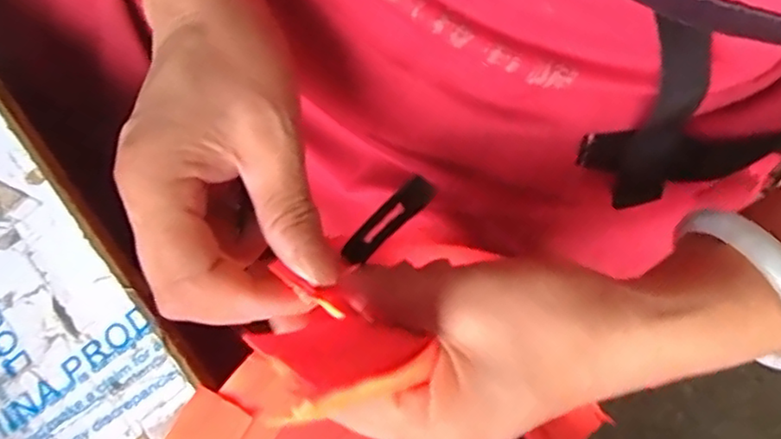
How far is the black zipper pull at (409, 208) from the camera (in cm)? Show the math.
Endpoints: (345, 261), (429, 181)
Physical size ≈ 4.6 cm
Size in the image = √((429 − 345)² + (261 − 181)²) = 116 px
Focal length ≈ 650 px
Distance = focal length × physical size ÷ size in the image = 650 × 4.6 ÷ 116 = 25.8 cm
